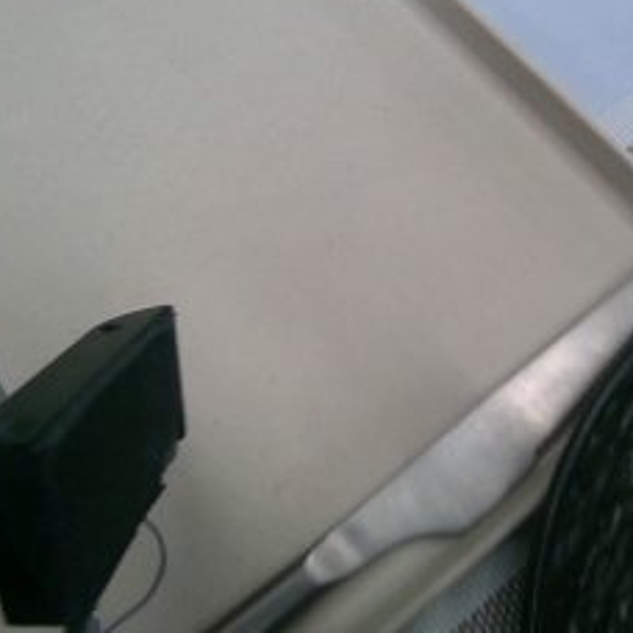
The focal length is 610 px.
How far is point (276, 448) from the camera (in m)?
0.16
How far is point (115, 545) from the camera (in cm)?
7.5
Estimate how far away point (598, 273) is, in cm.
17.1
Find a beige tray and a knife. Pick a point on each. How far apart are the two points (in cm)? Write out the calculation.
Beige tray: at (251, 145), depth ~ 18.6 cm
Knife: at (473, 465), depth ~ 15.1 cm
Gap across the image ~ 10.9 cm
Depth gap = 18.6 - 15.1 = 3.5 cm
Total distance = sqrt(gap across the image**2 + depth gap**2) = sqrt(10.9**2 + 3.5**2) = 11.4 cm
